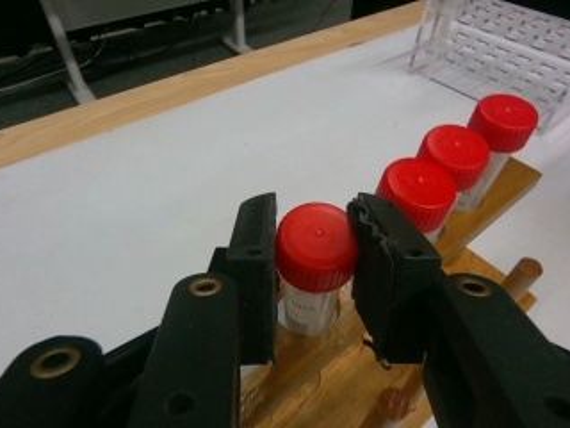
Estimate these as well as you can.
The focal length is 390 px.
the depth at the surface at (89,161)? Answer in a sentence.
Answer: Measured from the camera, the surface at (89,161) is 31.6 cm away.
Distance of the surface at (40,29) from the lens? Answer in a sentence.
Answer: Seen from the camera, the surface at (40,29) lies at a depth of 171.8 cm.
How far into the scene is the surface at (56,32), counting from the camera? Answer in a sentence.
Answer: Along the camera's viewing axis, the surface at (56,32) is 135.4 cm out.
